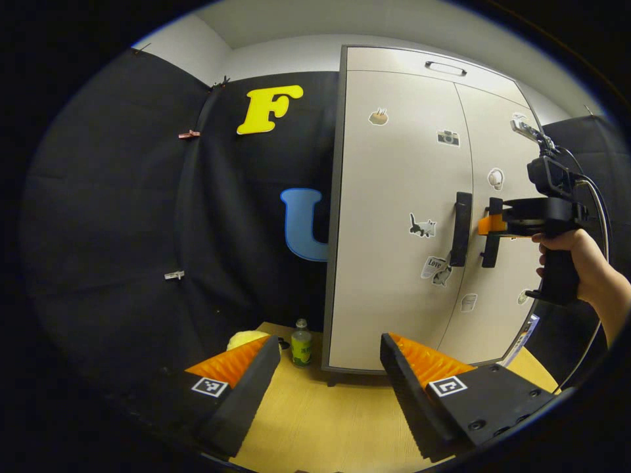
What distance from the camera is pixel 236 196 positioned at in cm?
79.5

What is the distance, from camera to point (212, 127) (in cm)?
76.1

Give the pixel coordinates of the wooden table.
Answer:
[330,420]

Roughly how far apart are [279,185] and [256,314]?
0.663 meters

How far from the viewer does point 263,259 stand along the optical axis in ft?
2.742

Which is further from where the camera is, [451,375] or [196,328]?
[196,328]

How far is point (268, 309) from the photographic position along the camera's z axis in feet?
2.855

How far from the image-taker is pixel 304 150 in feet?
2.496

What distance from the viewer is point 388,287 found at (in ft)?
1.226

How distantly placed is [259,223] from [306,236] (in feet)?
0.655

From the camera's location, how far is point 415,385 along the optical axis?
0.067 meters

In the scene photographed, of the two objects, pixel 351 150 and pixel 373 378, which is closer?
pixel 351 150

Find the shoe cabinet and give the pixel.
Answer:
[410, 217]

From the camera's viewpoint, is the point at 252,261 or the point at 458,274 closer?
the point at 458,274

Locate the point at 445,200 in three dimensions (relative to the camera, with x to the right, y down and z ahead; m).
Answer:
(0.238, -0.076, 0.328)

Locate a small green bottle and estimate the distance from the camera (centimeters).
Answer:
(302,343), 55.6 centimeters

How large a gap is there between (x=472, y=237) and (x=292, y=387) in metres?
0.666

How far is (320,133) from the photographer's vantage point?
749mm

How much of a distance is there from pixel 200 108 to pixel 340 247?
1.002 m

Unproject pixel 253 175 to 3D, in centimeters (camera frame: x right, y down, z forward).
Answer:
(-25.1, -27.5, 78.6)
